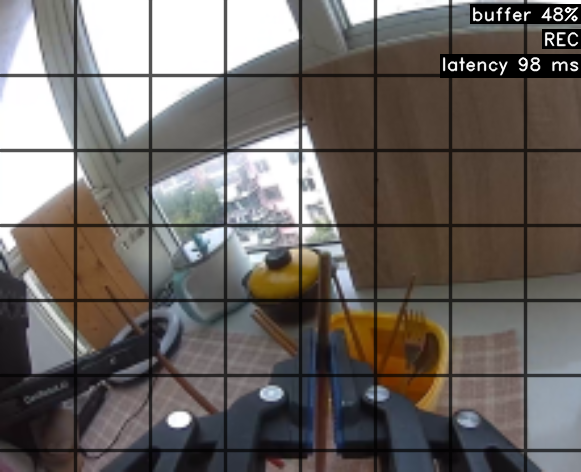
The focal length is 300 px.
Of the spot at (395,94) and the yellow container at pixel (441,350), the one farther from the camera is the spot at (395,94).
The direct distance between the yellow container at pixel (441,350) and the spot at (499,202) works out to 28 centimetres.
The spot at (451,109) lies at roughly 35 centimetres from the camera.
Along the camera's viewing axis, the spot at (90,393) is 53 centimetres out.
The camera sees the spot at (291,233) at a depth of 74 centimetres.
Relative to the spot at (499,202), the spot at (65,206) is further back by 26 centimetres.
